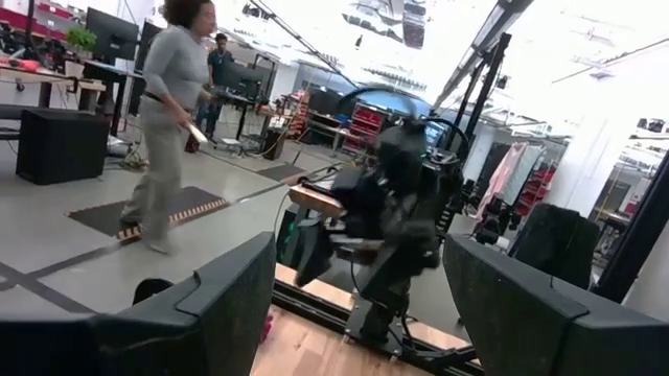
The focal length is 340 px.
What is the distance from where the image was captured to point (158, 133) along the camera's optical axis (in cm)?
220.4

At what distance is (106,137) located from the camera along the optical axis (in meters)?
3.31

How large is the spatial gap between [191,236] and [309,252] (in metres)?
2.63

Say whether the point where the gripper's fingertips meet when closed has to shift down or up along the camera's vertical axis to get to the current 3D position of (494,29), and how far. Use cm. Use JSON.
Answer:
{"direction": "up", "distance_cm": 123.6}

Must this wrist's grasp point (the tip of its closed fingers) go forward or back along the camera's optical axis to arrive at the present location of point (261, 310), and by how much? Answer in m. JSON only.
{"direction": "back", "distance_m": 0.018}

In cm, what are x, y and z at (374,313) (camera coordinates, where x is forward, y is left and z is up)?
(72.0, -8.1, -26.3)

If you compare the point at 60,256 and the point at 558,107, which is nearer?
the point at 60,256

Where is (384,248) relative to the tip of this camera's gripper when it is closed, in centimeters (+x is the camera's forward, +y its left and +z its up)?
(30.2, -4.8, -5.1)

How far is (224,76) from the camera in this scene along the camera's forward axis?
5439 millimetres

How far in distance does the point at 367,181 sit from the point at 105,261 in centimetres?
231.9

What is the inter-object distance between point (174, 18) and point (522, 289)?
256.3 centimetres

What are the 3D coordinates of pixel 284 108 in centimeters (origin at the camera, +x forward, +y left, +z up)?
(562.6, 86.1, 137.5)

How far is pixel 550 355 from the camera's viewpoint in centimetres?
6.2

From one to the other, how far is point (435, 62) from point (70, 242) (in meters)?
4.78

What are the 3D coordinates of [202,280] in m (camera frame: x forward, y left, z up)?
(0.071, 0.028, -0.019)

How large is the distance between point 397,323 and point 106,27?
427.4 cm

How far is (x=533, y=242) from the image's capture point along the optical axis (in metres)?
2.31

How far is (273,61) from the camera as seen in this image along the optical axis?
17.929ft

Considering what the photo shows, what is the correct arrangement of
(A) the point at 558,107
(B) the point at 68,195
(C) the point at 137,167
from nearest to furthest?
(B) the point at 68,195, (C) the point at 137,167, (A) the point at 558,107

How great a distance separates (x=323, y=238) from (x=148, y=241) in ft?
7.94

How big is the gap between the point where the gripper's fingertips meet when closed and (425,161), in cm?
34.1

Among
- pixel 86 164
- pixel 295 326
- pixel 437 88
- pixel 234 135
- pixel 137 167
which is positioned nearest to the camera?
pixel 295 326

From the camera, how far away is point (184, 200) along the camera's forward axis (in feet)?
11.30

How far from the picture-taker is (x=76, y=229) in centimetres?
236.4

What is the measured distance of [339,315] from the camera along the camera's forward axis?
2.523 ft

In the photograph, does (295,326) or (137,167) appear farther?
(137,167)

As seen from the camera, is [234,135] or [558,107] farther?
[234,135]
